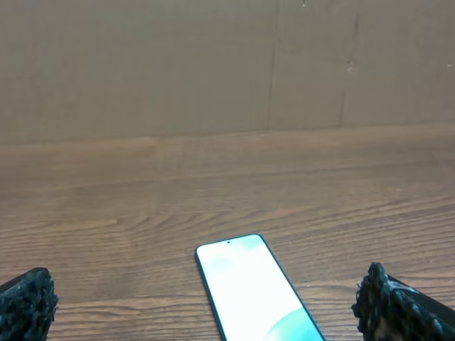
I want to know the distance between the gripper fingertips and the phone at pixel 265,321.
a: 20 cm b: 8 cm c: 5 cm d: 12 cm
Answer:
a: 20 cm
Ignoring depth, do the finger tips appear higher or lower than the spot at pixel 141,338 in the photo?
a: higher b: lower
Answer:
a: higher
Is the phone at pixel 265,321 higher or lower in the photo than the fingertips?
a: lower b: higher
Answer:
a: lower
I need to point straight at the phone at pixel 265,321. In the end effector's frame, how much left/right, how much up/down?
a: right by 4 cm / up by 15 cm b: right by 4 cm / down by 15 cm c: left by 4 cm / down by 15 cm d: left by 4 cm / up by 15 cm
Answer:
b: right by 4 cm / down by 15 cm
